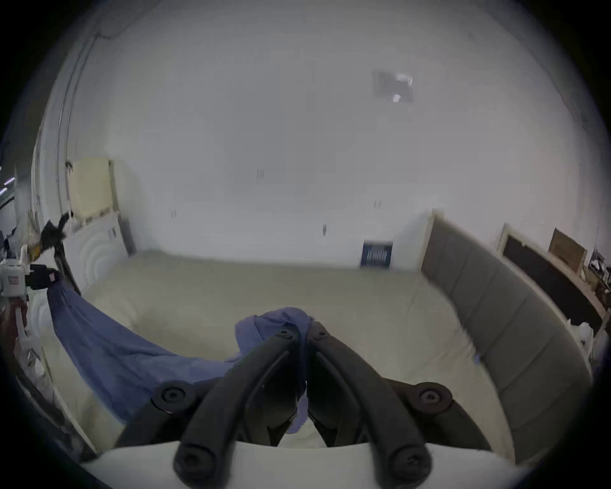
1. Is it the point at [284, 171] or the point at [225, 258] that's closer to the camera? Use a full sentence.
Between the point at [284, 171] and the point at [225, 258], the one more in the foreground is the point at [284, 171].
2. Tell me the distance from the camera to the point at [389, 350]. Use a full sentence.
Measured from the camera, the point at [389, 350] is 18.4 inches away.
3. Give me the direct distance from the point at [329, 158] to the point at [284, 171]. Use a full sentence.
The distance separating the point at [329, 158] and the point at [284, 171] is roughly 9.2 inches.
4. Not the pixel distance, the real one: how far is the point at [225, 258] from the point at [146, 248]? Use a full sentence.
From the point at [225, 258] to the point at [146, 248] it is 33.0 inches.
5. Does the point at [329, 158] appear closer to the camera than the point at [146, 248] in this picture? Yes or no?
Yes
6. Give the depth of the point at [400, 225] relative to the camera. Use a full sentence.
The camera sees the point at [400, 225] at a depth of 35.9 inches.
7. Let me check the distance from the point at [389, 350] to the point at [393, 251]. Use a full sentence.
The straight-line distance between the point at [389, 350] and the point at [393, 251] is 25.0 inches.
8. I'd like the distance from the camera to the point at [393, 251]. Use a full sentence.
The camera sees the point at [393, 251] at a depth of 38.3 inches.
